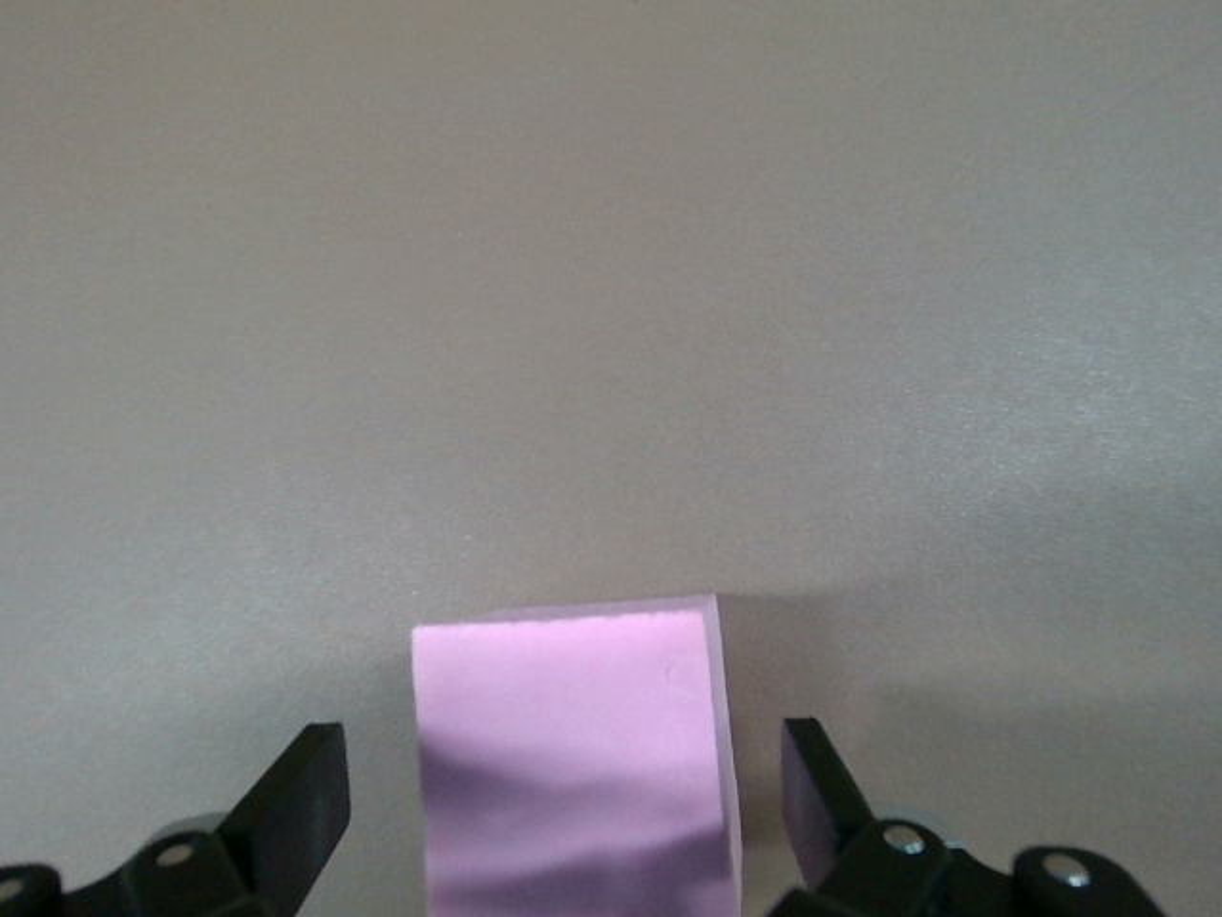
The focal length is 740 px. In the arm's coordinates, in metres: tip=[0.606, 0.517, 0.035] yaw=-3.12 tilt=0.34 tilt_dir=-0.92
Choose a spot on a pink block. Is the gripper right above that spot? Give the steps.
Pink block: pixel (575, 725)
Going straight down, the gripper lands at: (567, 730)
Offset right in the image: about 0.009 m
Offset up in the image: about 0.006 m
Image right, in the arm's axes = (cos(yaw), sin(yaw)) = (cos(-3.12), sin(-3.12)) = (-1.000, -0.022)
Image up, in the arm's axes = (-sin(yaw), cos(yaw)) = (0.022, -1.000)
Move = offset right * image right + offset up * image up = 0.009 * (-1.000, -0.022) + 0.006 * (0.022, -1.000) = (-0.009, -0.006) m
Target = tip + move = (0.606, 0.517) + (-0.009, -0.006) = (0.597, 0.511) m
Distance to move = sqrt((-0.009)^2 + (-0.006)^2) = 0.011 m
Lined up (within 0.02 m)? 0.011 < 0.02, so yes
